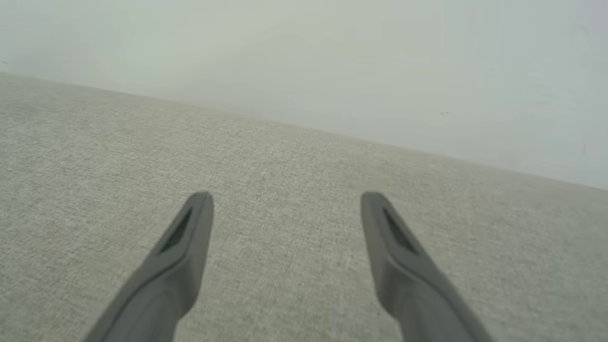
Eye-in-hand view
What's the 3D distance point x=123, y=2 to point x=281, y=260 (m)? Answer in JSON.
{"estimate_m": 0.520}
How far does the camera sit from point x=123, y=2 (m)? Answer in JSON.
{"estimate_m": 0.525}
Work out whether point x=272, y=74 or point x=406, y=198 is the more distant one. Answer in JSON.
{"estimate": "point x=272, y=74"}
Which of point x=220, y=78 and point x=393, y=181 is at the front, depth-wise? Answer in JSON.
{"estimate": "point x=393, y=181"}
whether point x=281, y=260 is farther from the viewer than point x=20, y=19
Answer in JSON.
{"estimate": false}
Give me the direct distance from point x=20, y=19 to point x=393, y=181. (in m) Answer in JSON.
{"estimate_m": 0.683}
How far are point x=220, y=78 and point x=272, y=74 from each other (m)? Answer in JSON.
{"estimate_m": 0.082}
